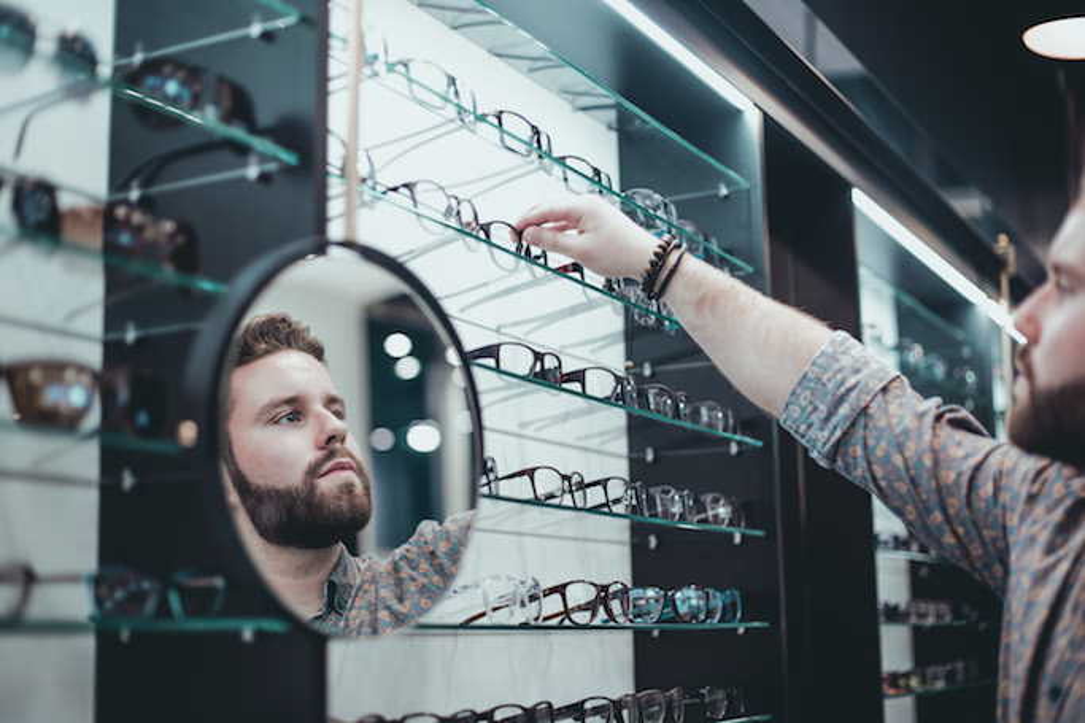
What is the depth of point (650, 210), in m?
2.906
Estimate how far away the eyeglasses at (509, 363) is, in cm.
247.1
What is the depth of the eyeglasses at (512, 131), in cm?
253.1
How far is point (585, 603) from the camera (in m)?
2.570
